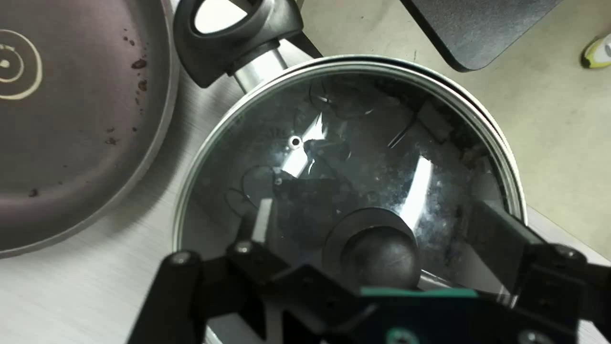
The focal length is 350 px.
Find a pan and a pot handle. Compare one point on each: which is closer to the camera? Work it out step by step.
Pan: pixel (89, 67), depth ≈ 31.2 cm
Pot handle: pixel (234, 50), depth ≈ 22.1 cm
Compare the depths: 22.1 < 31.2
Closer to the camera: pot handle
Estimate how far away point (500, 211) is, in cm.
14.4
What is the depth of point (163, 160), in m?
0.33
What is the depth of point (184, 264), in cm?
10.3
